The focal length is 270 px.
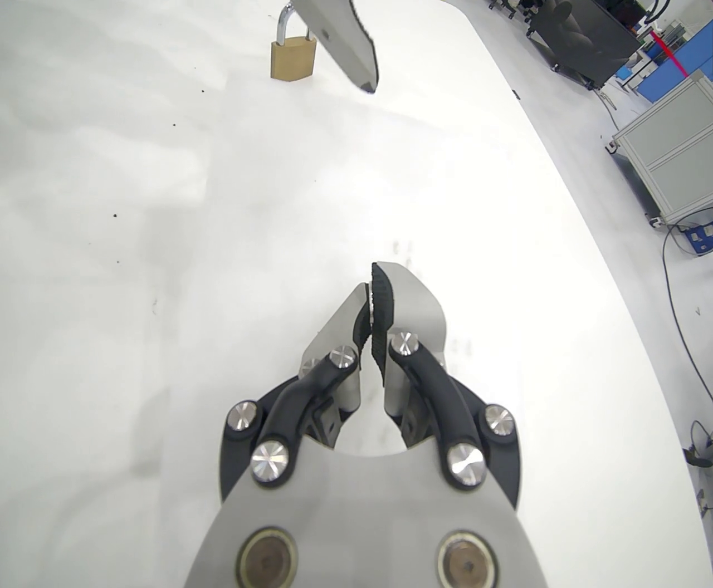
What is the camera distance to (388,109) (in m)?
0.278

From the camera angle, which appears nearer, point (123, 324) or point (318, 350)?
point (318, 350)

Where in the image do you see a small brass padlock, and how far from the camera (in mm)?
[293,54], 230 mm

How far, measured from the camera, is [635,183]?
88.76 inches

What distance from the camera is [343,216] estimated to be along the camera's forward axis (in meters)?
0.203

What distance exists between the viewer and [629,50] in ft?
8.091

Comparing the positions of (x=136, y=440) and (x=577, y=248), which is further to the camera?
(x=577, y=248)

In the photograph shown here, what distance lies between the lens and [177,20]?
0.241 metres

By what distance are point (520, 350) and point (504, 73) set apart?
2.868 metres

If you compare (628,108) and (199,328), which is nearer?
(199,328)

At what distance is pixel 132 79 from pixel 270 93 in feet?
0.363

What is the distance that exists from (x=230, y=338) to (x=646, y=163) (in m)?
3.351

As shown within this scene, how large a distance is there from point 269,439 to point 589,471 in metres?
0.255

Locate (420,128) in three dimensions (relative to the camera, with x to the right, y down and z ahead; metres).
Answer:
(0.065, -0.157, 0.282)

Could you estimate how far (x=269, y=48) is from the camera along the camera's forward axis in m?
0.261

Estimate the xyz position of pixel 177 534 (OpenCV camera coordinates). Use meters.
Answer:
(-0.082, 0.116, 0.106)

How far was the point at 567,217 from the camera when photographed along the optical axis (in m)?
0.310

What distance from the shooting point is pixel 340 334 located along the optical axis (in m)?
0.096
